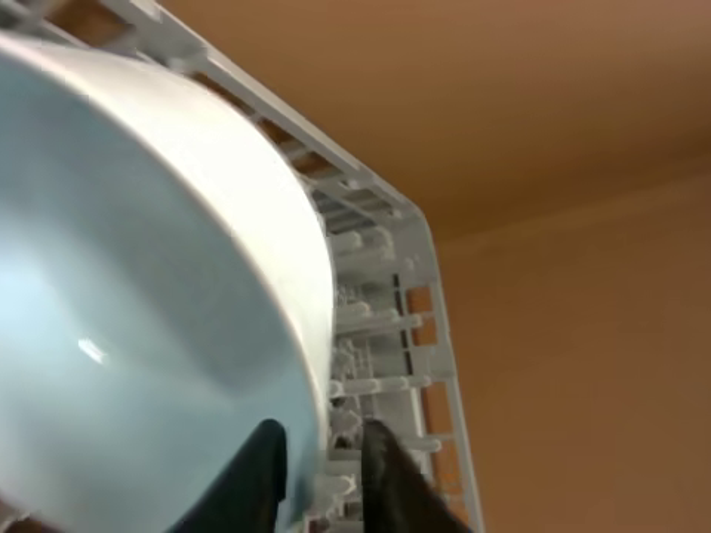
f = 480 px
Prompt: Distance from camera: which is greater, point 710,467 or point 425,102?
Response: point 710,467

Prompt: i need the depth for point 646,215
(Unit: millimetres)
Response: 590

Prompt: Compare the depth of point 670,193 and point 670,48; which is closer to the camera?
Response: point 670,48

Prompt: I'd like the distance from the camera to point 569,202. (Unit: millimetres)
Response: 594

